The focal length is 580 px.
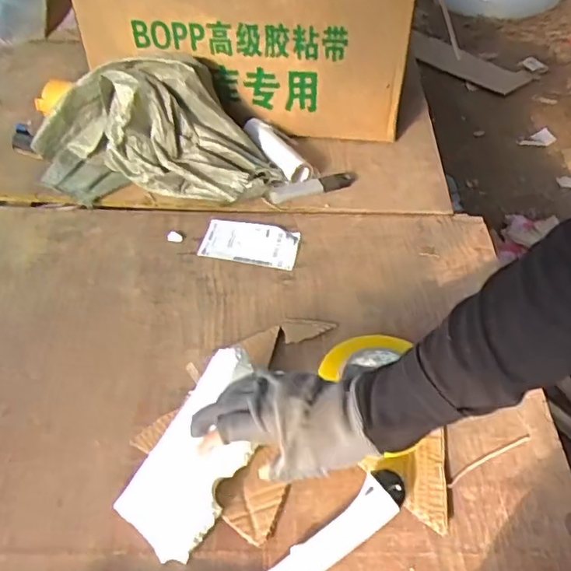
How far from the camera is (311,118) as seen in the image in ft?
3.175

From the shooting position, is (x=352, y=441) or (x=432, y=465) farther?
(x=432, y=465)

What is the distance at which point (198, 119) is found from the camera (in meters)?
0.889

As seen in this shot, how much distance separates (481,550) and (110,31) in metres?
0.929

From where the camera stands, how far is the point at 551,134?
2171 mm

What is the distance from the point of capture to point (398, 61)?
88.5cm

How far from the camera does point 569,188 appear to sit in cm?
201.2

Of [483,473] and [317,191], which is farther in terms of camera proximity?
[317,191]

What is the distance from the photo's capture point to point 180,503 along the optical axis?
525 mm

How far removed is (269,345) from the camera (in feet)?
2.241

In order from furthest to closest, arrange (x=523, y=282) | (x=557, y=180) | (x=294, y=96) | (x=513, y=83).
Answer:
(x=513, y=83)
(x=557, y=180)
(x=294, y=96)
(x=523, y=282)

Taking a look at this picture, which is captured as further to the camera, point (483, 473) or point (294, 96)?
point (294, 96)

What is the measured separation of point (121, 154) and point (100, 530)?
0.548 meters

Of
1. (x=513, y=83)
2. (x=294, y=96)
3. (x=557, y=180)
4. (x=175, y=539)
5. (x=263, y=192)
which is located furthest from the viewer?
(x=513, y=83)

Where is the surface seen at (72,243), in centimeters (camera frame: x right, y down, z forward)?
(-29.9, -6.0, 81.8)

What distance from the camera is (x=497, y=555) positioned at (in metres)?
0.520

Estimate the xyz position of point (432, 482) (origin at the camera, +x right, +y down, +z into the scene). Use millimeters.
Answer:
(140, 189, 557)

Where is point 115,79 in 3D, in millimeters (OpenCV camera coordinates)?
(-248, -301, 850)

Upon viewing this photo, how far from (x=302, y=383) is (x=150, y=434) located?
0.220m

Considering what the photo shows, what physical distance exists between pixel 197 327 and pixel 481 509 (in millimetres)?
362

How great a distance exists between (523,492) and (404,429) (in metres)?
0.223

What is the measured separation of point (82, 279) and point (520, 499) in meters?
0.577

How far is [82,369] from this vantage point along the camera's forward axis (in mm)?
672
